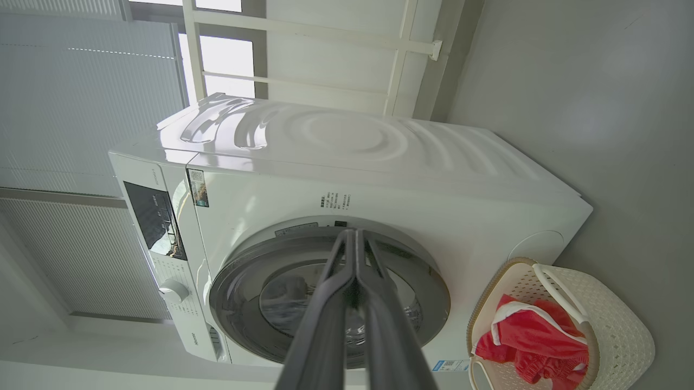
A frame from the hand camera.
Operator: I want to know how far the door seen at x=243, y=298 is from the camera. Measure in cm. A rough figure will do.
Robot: 49
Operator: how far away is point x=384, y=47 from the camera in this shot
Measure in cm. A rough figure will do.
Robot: 105
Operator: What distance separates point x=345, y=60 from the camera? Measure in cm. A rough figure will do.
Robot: 111
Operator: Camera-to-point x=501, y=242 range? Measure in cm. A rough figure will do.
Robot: 46
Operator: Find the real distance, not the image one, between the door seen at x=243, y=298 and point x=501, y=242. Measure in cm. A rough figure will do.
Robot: 47
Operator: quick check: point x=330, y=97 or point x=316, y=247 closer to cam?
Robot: point x=316, y=247
